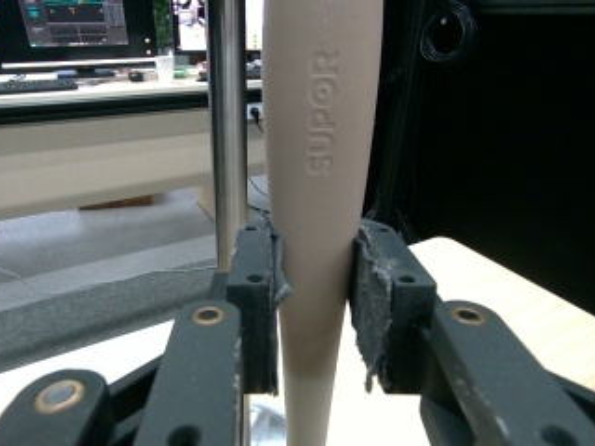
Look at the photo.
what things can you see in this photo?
gripper, beige handle, metal pole, tables, monitors, keyboard, cables
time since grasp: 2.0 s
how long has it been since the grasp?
it's been 2.0 s since the grasp.
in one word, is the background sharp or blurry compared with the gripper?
blurry
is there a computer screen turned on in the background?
yes, at the upper left
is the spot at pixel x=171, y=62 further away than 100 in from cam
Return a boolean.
false
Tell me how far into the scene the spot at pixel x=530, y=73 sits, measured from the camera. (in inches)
43.9
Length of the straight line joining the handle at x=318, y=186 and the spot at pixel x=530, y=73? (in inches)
49.9
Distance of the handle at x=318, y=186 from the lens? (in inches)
3.5
